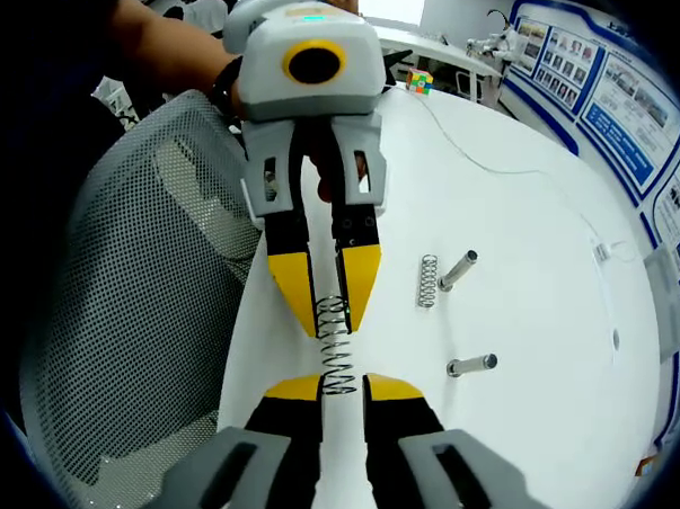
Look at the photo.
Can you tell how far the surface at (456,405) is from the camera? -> Approximately 16.0 centimeters
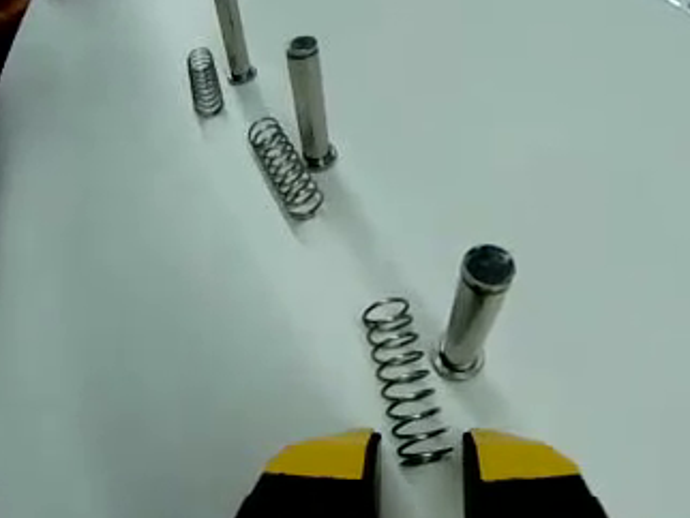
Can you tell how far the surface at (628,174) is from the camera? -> Approximately 17.4 centimeters
